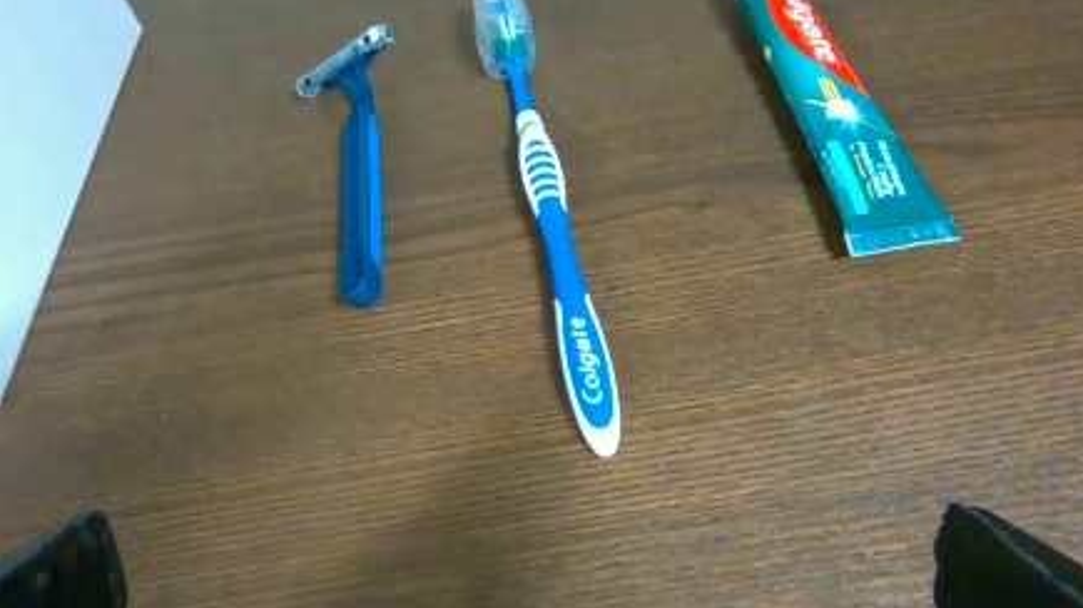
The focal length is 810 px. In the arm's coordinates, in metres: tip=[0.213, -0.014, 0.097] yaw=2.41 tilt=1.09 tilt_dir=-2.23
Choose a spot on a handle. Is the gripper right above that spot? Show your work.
Handle: pixel (583, 350)
Going straight down, the gripper lands: below the image
Error right in the image ≈ 0.008 m
Error up in the image ≈ 0.090 m
Image right, in the arm's axes = (cos(yaw), sin(yaw)) = (cos(2.41), sin(2.41)) = (-0.744, 0.668)
Image up, in the arm's axes = (-sin(yaw), cos(yaw)) = (-0.668, -0.744)
Move = error right * image right + error up * image up = 0.008 * (-0.744, 0.668) + 0.090 * (-0.668, -0.744) = (-0.066, -0.062) m
New position = tip + move = (0.213, -0.014) + (-0.066, -0.062) = (0.147, -0.076) m
Distance to move = sqrt((-0.066)^2 + (-0.062)^2) = 0.091 m
Lined up (within 0.02 m)? 0.091 >= 0.02, so no
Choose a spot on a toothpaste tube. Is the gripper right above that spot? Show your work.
Toothpaste tube: pixel (890, 205)
Going straight down, the gripper lands: below the image
Error right in the image ≈ 0.102 m
Error up in the image ≈ 0.133 m
Image right, in the arm's axes = (cos(yaw), sin(yaw)) = (cos(2.41), sin(2.41)) = (-0.744, 0.668)
Image up, in the arm's axes = (-sin(yaw), cos(yaw)) = (-0.668, -0.744)
Move = error right * image right + error up * image up = 0.102 * (-0.744, 0.668) + 0.133 * (-0.668, -0.744) = (-0.165, -0.031) m
New position = tip + move = (0.213, -0.014) + (-0.165, -0.031) = (0.048, -0.045) m
Distance to move = sqrt((-0.165)^2 + (-0.031)^2) = 0.168 m
Lined up (within 0.02 m)? 0.168 >= 0.02, so no
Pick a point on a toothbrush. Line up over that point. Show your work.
Toothbrush: pixel (506, 43)
Going straight down, the gripper lands: below the image
Error right in the image ≈ -0.015 m
Error up in the image ≈ 0.220 m
Image right, in the arm's axes = (cos(yaw), sin(yaw)) = (cos(2.41), sin(2.41)) = (-0.744, 0.668)
Image up, in the arm's axes = (-sin(yaw), cos(yaw)) = (-0.668, -0.744)
Move = error right * image right + error up * image up = -0.015 * (-0.744, 0.668) + 0.220 * (-0.668, -0.744) = (-0.136, -0.174) m
New position = tip + move = (0.213, -0.014) + (-0.136, -0.174) = (0.077, -0.188) m
Distance to move = sqrt((-0.136)^2 + (-0.174)^2) = 0.221 m
Lined up before the move (within 0.02 m)? 0.221 >= 0.02, so no
